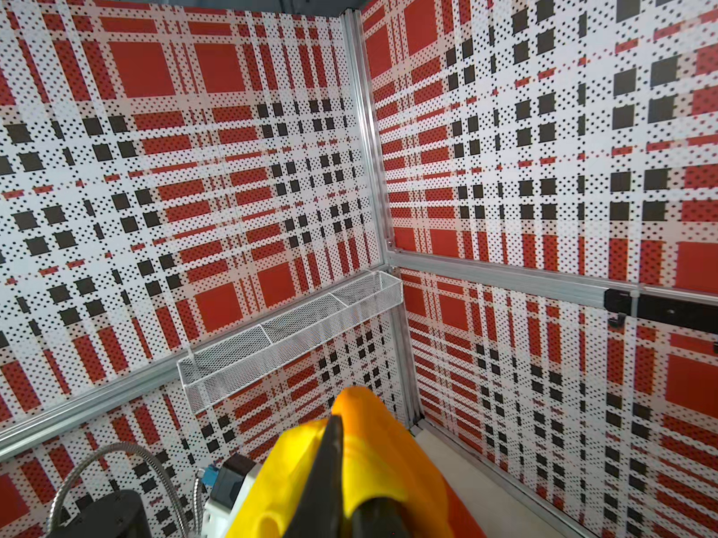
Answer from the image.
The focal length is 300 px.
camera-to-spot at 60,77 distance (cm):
39
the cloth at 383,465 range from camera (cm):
7
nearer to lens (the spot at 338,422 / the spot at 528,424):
spot at 338,422
